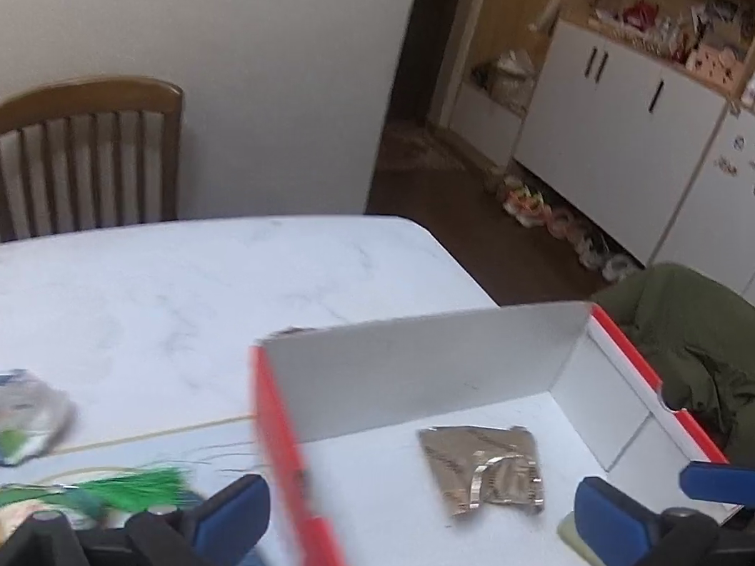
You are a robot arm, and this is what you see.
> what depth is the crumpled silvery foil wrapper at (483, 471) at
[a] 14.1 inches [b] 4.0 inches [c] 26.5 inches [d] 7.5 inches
a
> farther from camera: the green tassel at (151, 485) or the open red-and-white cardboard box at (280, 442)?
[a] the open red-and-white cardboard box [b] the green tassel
b
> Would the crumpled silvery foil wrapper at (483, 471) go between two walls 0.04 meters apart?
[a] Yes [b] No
b
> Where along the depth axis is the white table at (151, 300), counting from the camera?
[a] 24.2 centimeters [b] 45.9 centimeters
b
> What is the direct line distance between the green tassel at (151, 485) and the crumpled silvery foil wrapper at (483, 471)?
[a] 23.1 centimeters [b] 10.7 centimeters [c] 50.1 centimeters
a
